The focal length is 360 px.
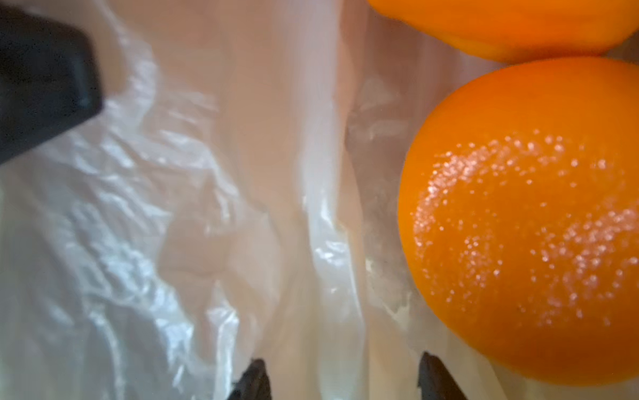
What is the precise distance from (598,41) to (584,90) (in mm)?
17

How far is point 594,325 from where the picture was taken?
71 millimetres

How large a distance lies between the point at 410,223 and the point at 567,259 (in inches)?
1.42

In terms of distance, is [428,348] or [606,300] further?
[428,348]

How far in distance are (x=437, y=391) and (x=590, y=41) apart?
8.1cm

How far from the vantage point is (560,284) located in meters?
0.072

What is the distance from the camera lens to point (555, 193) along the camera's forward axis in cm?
7.1

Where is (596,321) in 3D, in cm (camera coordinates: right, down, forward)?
(5.6, 2.3, 7.0)

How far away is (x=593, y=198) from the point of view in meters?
0.067

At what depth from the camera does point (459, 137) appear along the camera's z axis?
0.082m

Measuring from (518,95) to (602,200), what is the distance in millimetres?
26

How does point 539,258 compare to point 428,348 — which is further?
point 428,348

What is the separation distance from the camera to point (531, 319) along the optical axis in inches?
3.02

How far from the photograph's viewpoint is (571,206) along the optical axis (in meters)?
0.069

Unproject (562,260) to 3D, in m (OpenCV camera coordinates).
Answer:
(0.051, 0.012, 0.072)

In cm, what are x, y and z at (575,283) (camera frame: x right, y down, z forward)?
(5.2, 1.6, 7.1)

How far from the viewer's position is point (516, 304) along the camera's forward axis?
7.8 centimetres

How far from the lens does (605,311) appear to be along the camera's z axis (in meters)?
0.069

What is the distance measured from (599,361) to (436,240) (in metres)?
0.040

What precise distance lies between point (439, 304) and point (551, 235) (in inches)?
1.27

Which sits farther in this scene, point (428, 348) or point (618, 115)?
point (428, 348)
